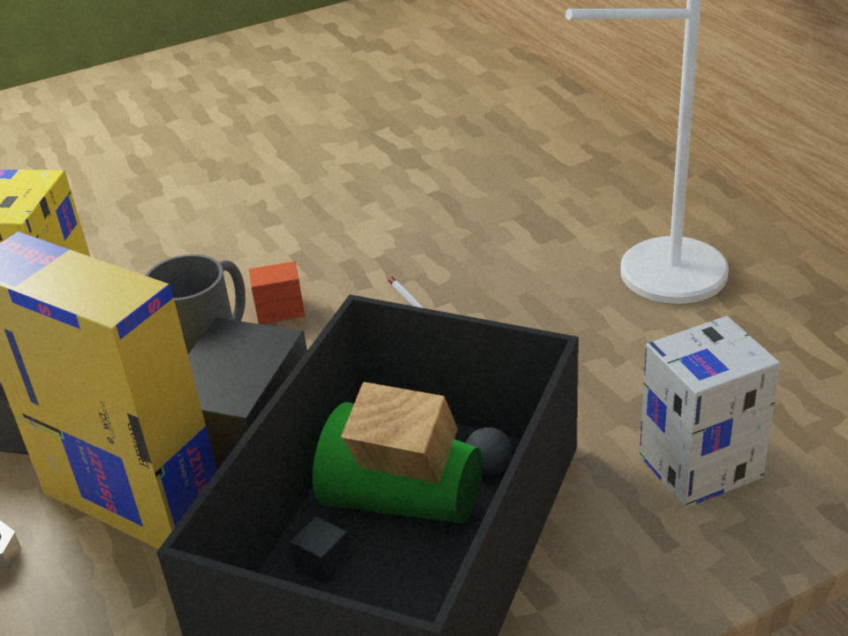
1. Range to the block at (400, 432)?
0.825m
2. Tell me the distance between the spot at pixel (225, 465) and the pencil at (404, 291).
0.391m
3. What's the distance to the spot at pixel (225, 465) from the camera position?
0.811m
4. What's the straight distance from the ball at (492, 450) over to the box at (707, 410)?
0.176m
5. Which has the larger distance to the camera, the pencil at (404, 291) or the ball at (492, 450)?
The pencil
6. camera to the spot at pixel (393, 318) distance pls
0.956m
